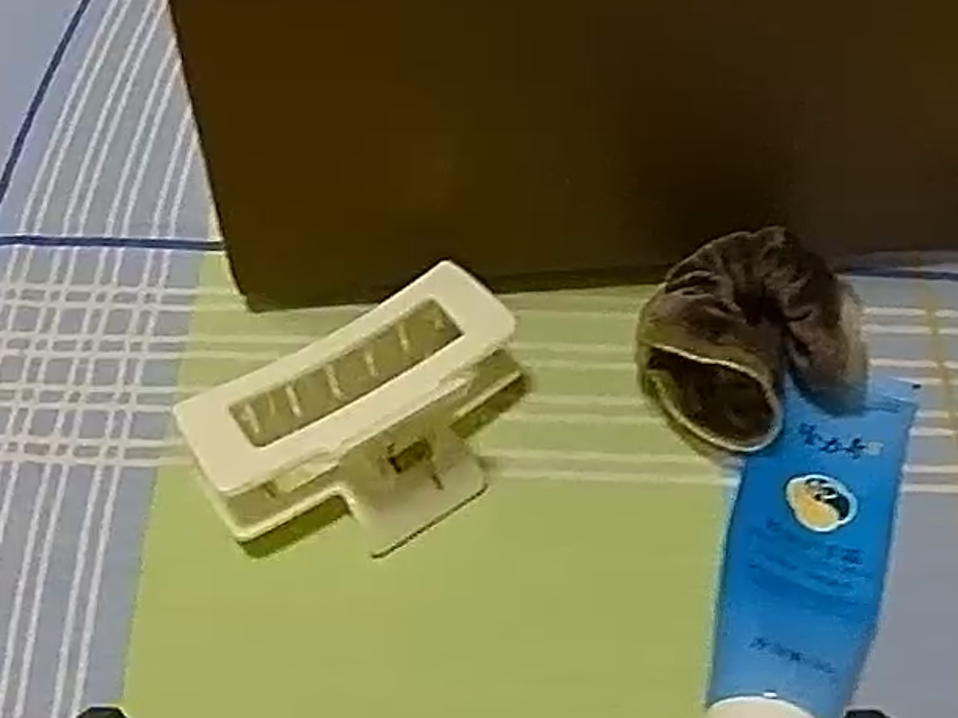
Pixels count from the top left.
Which image half, right or left, should the arm drop a lid in so it shares a side with the blue tube?
1) left
2) right
2) right
Which half, bottom or top, does the blue tube occupy after the frame is given a three-quarter turn anticlockwise?
1) top
2) bottom
2) bottom
Which image half, left or right, should the arm drop a lid in so it shares a side with the dark scrunchie?
1) right
2) left
1) right
Measuring distance in pixels from the image's bottom edge, which of the dark scrunchie or the blue tube is closer?
1) the dark scrunchie
2) the blue tube
2) the blue tube
